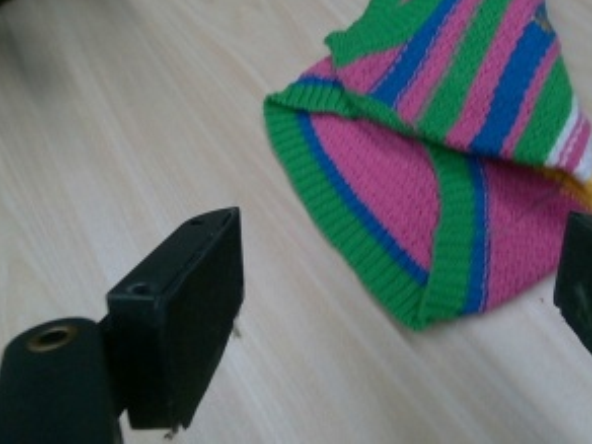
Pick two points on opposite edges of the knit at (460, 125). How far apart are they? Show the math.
True size ≈ 13.6 cm
Endpoints: (292, 183), (570, 88)
Size in the image = √((570 − 292)² + (183 − 88)²) = 294 px
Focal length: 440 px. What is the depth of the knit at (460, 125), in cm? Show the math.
Depth = focal length × true size / size in the image = 440 × 13.6 / 294 = 20.4 cm
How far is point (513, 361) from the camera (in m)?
0.17
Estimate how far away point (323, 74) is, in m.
0.24
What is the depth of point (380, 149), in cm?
22.3
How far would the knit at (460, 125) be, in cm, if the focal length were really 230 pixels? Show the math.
Depth = focal length × true size / size in the image = 230 × 13.6 / 294 = 10.6 cm
